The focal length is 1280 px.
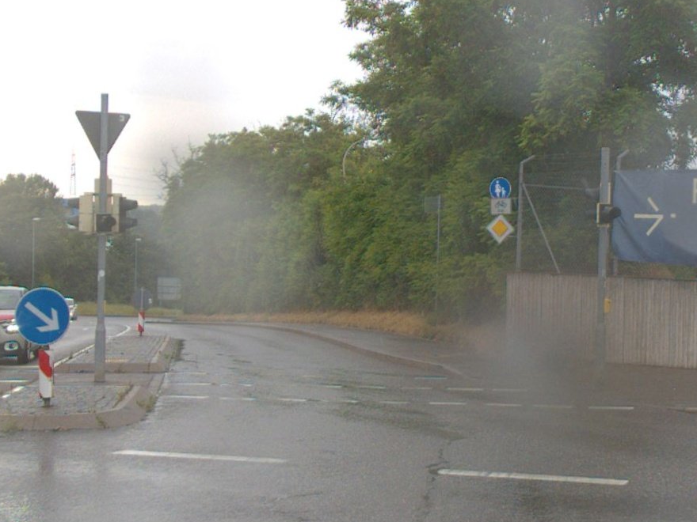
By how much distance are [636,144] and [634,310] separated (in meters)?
4.19

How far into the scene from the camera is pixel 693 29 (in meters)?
24.6

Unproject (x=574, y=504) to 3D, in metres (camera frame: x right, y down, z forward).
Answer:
(1.57, 1.61, 8.78)

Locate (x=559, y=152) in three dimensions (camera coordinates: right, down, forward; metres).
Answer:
(4.81, -2.36, 29.02)

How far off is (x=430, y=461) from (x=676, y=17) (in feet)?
51.2

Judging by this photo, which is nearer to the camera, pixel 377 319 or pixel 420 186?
pixel 420 186

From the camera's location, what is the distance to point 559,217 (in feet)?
94.5

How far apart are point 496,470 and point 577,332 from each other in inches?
497

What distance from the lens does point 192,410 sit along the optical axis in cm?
1497

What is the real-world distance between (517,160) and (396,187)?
19.1 metres

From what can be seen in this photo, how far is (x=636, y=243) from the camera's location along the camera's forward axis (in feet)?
71.5

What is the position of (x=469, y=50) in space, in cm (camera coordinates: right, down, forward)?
(278, -462, 2933)

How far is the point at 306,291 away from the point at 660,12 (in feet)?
121

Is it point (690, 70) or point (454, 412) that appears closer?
point (454, 412)

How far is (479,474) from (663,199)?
12153 millimetres

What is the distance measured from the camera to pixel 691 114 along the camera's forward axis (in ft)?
84.2

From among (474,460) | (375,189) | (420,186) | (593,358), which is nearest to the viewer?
(474,460)

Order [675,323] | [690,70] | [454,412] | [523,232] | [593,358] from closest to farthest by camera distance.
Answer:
[454,412], [675,323], [593,358], [523,232], [690,70]

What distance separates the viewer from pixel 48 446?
1182 cm

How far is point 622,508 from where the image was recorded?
28.5 feet

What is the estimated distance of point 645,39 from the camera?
24.4 meters

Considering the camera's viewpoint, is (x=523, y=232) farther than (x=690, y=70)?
No

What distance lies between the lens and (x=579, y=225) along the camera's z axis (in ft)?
86.9
